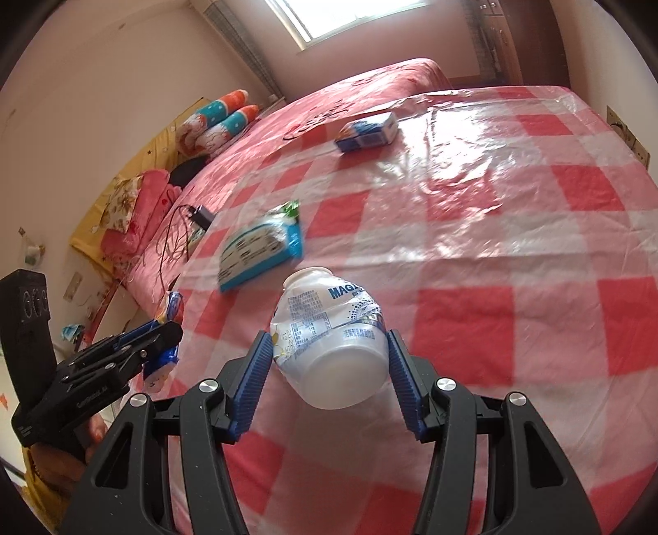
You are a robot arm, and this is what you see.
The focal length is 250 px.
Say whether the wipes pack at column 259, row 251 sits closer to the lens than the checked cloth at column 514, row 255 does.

No

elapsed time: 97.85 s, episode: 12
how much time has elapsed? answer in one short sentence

97.85 seconds have elapsed.

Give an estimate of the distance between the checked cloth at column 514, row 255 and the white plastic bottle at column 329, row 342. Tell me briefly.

roughly 117 millimeters

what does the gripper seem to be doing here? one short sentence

it's picking up or placing an item on the covered table.

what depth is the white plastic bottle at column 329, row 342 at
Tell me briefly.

Close to 99 millimeters.

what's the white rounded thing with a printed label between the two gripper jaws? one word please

bottle

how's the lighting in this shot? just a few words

bright daylight with shiny glare

